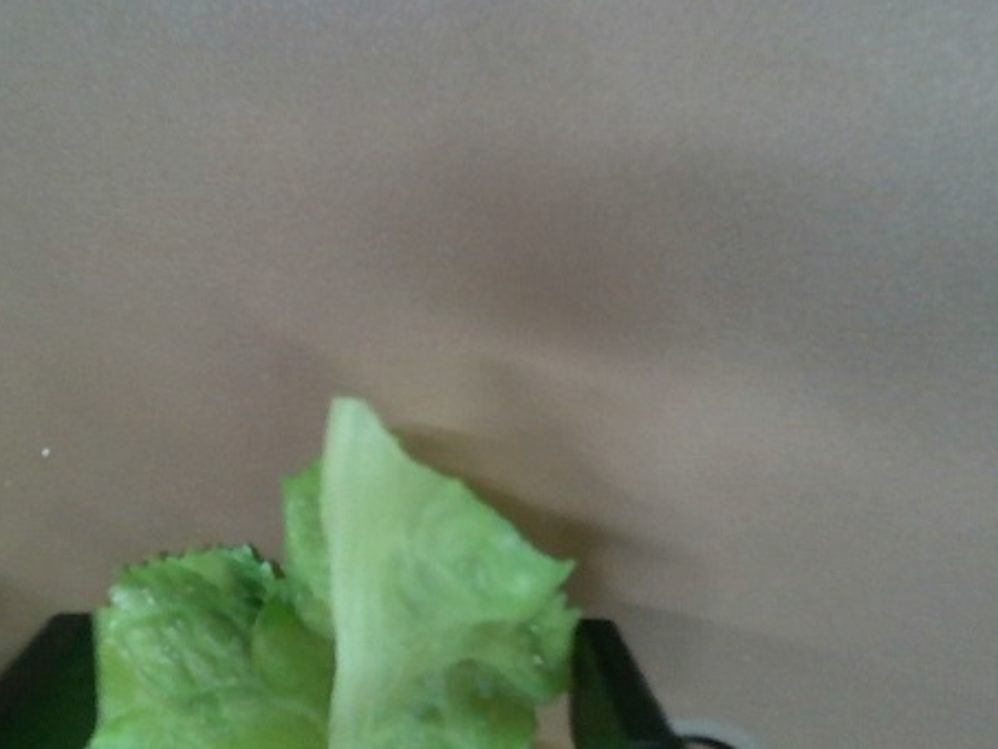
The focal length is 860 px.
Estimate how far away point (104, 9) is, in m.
0.137
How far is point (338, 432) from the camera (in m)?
0.130
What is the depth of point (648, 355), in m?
0.135
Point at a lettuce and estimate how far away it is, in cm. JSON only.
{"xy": [335, 703], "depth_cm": 12.8}
